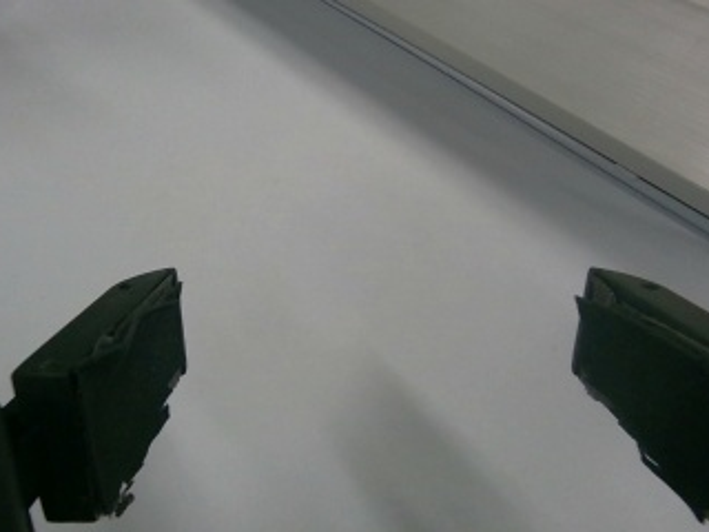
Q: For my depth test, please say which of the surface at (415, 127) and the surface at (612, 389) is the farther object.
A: the surface at (415, 127)
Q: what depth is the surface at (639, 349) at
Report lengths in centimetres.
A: 7.9 centimeters
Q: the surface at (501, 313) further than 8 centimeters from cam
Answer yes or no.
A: yes
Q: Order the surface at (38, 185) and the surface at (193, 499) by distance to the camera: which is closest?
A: the surface at (193, 499)
